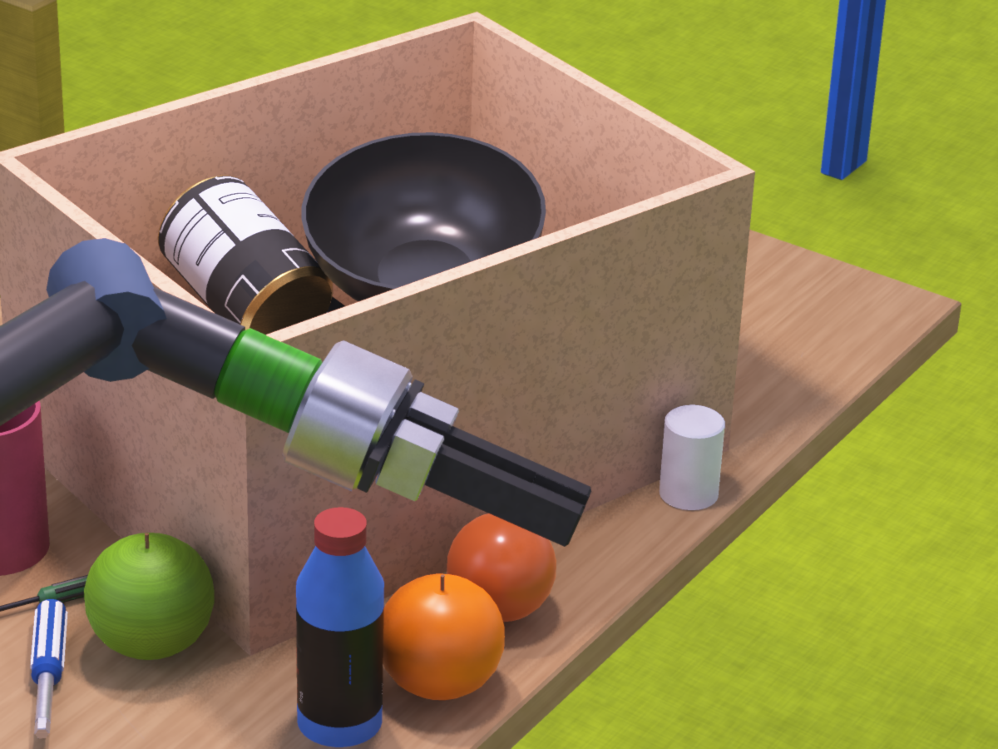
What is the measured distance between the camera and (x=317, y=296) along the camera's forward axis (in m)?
1.793

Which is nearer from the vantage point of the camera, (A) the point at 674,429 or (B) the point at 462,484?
(B) the point at 462,484

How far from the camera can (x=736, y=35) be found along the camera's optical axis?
4244 millimetres

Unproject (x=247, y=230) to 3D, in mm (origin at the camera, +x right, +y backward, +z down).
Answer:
(-166, -1786, -95)

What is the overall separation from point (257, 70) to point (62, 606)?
2467mm

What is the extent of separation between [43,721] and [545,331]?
39.7 cm

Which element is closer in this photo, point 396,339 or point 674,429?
point 396,339

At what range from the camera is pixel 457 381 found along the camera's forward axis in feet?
5.527

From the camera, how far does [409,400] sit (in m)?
1.430

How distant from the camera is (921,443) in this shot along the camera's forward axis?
10.733 feet

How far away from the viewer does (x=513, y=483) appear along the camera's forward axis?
139.3 cm

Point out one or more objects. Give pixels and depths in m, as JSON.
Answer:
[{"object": "cylinder", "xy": [691, 457], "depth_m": 1.803}, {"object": "ball", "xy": [505, 564], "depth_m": 1.673}]

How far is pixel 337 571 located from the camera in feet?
5.084

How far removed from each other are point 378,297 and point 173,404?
147 millimetres

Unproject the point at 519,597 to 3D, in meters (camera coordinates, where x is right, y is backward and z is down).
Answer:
(0.013, -1.679, 0.138)

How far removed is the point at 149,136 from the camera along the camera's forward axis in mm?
1819

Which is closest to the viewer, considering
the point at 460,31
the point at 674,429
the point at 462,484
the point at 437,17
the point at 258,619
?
the point at 462,484

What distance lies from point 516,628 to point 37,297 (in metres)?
0.382
